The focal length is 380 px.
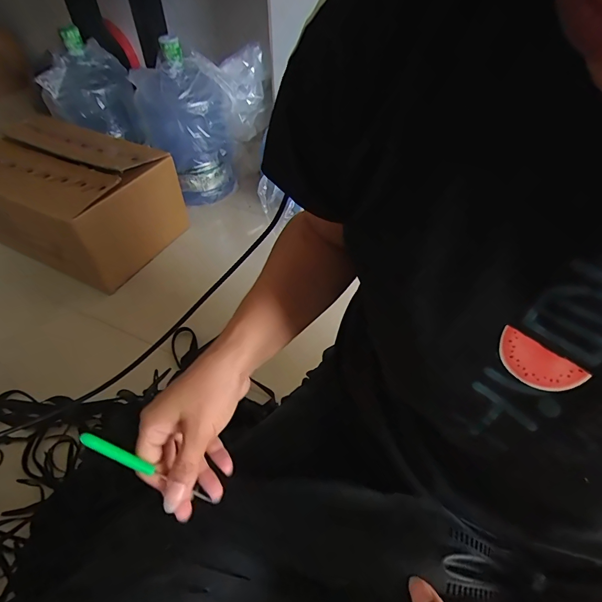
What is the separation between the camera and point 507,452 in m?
0.220

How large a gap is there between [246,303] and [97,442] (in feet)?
0.546

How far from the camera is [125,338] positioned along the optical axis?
1.151 metres

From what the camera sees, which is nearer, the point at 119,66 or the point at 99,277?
the point at 99,277

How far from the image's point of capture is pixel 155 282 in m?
1.165

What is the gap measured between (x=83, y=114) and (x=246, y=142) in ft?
1.991

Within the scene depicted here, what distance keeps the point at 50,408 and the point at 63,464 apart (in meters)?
0.147

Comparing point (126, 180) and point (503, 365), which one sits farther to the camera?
point (126, 180)

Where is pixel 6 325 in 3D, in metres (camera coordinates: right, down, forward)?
(-0.829, 0.068, 1.063)

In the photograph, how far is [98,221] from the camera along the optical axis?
3.280 ft

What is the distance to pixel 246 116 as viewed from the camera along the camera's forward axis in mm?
1567

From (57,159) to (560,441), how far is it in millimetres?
1237

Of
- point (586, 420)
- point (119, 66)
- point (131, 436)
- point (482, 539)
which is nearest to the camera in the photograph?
point (586, 420)

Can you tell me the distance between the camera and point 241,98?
148.5 cm

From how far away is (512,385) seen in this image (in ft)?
0.677

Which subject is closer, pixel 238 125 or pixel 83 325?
pixel 83 325

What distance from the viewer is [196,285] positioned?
1.275m

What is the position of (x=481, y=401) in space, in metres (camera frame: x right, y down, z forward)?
(0.104, 0.058, 0.218)

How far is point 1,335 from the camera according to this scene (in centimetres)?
106.7

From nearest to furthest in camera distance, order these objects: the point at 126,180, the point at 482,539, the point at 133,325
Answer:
1. the point at 482,539
2. the point at 126,180
3. the point at 133,325

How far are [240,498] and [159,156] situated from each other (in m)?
1.054

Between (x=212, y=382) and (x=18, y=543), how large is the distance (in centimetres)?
69.8

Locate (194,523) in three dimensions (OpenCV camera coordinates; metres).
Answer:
(-0.091, 0.190, 0.324)
